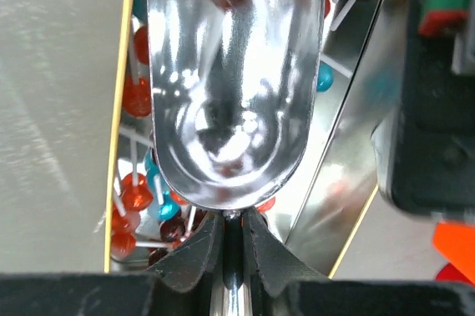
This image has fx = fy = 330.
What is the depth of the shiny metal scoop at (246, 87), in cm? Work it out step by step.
Actual span ≈ 5.5 cm
Opposite edges: (151, 87), (315, 87)
Apparent span = 315 - 151 = 164 px
Distance from the camera = focal length × actual span / apparent span = 330 × 5.5 / 164 = 11.1 cm
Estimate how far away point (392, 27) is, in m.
0.17
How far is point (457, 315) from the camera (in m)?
0.03
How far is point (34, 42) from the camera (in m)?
0.12
